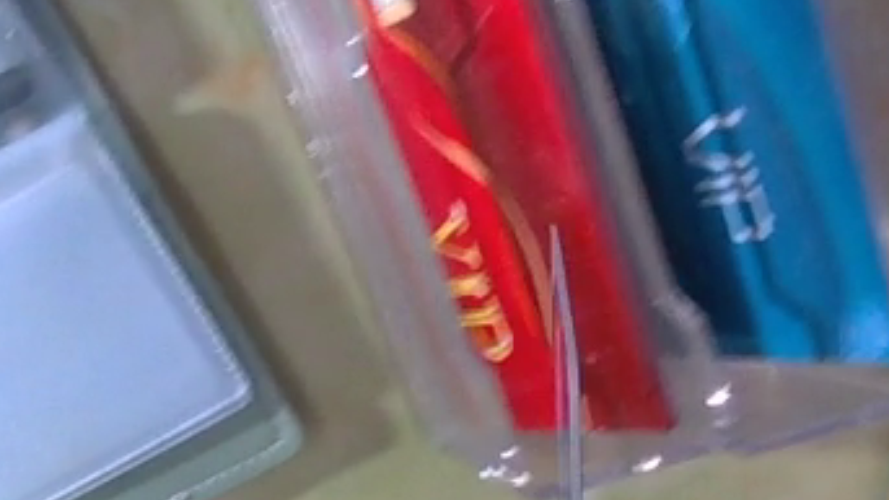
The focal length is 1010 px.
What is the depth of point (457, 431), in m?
0.213
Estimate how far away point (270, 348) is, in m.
0.204
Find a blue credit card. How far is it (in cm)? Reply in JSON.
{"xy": [701, 1], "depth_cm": 14.6}
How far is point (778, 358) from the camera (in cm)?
16.3
